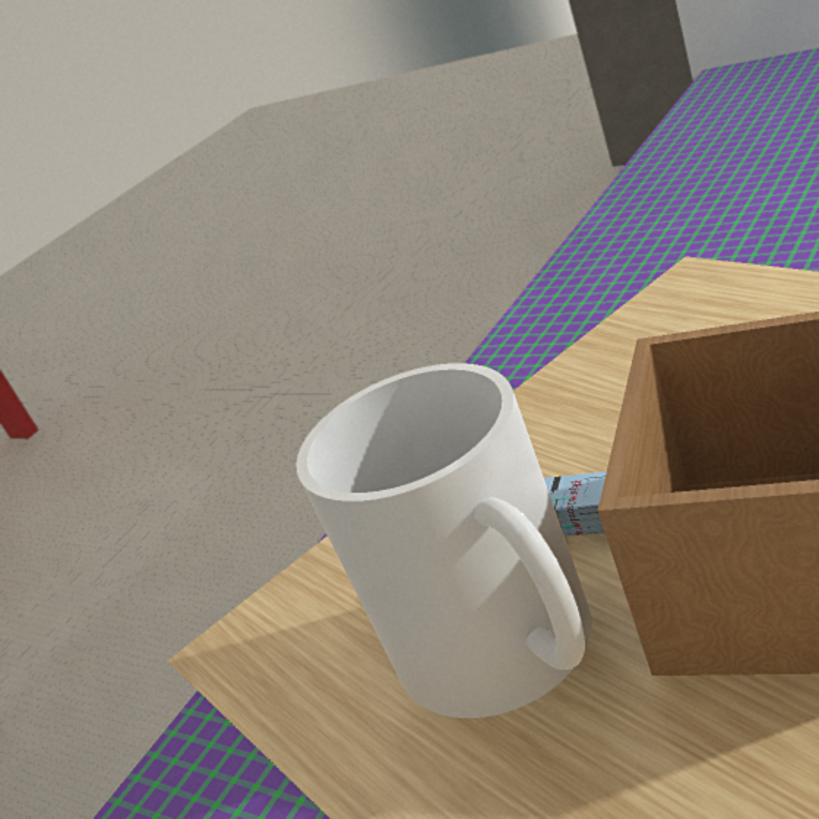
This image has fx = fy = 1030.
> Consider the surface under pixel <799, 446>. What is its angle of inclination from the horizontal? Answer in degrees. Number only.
90
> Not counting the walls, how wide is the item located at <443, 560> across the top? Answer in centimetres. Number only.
8
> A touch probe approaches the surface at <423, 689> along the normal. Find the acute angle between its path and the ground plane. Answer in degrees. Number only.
0
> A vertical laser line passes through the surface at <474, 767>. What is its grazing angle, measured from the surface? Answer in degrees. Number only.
90
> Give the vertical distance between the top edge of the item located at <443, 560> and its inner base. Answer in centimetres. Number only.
11
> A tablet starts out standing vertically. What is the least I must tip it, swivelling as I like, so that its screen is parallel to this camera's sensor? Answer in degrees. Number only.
28
